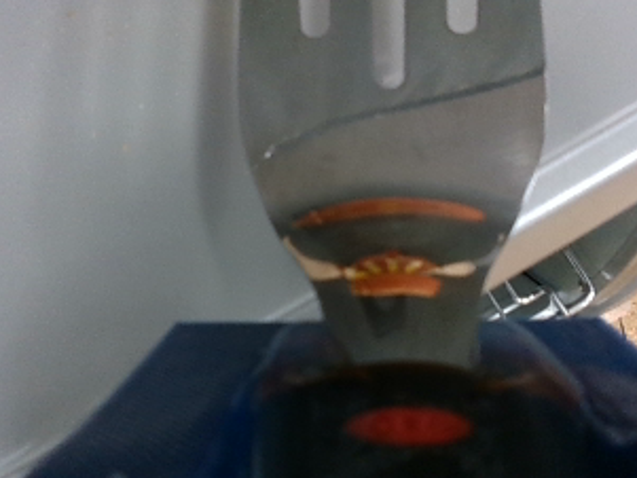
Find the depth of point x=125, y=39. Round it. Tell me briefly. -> I'd estimate 15 centimeters.
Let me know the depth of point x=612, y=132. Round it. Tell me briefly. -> 14 centimeters or so.
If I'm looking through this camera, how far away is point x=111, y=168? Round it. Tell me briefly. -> Somewhere near 14 centimeters.
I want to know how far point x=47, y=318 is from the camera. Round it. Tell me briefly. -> About 13 centimeters from the camera.
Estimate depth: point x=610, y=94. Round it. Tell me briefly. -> It's 14 centimeters away.
